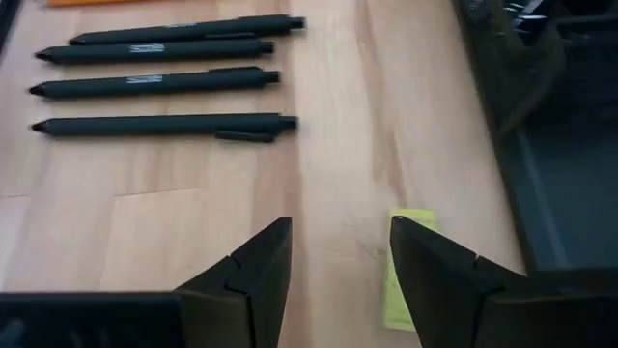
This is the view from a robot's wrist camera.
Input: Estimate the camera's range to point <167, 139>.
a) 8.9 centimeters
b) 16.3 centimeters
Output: b
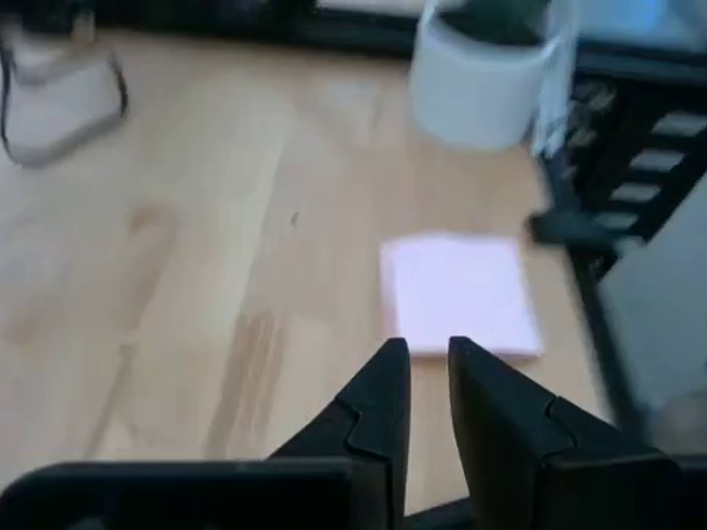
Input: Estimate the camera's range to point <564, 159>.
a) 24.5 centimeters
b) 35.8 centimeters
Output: b
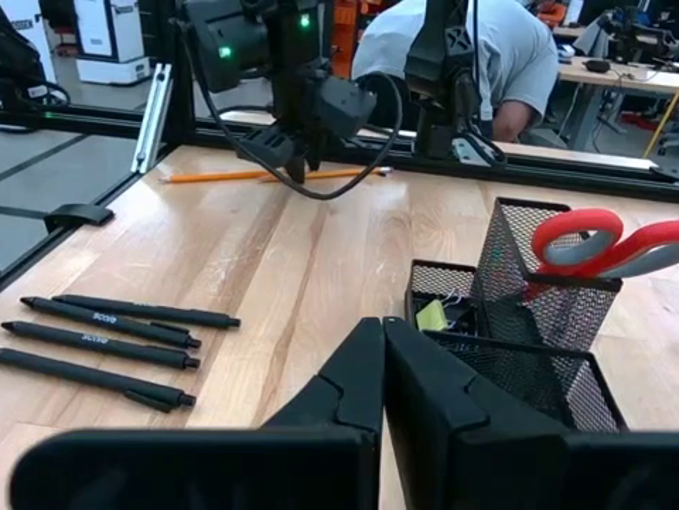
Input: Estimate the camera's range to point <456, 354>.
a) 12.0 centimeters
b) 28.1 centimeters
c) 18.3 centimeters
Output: b
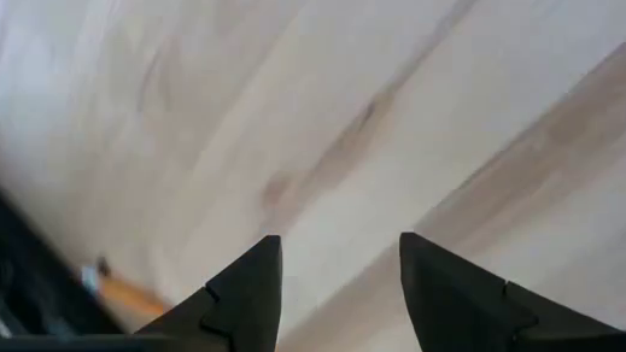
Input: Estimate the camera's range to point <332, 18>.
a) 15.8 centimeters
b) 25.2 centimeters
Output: a
